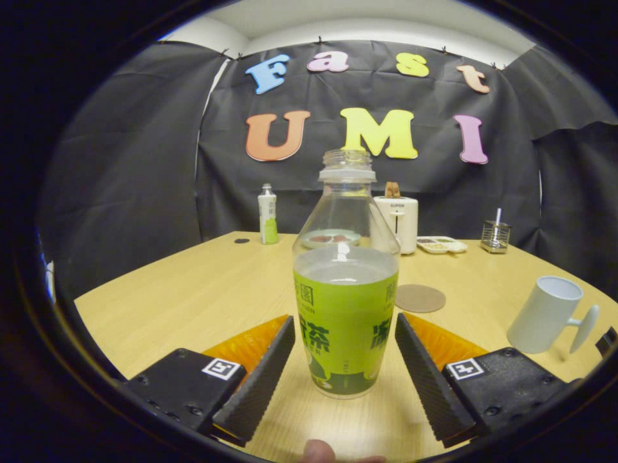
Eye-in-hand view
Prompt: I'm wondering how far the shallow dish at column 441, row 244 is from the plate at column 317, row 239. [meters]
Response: 0.558 meters

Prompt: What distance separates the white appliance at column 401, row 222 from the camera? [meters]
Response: 0.474 meters

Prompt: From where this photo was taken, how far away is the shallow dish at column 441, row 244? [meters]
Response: 0.514 meters

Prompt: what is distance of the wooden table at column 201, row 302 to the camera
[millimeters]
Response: 273 millimeters

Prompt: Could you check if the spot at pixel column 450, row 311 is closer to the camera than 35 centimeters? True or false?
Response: True

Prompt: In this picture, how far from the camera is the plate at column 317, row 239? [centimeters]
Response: 10.4 centimeters

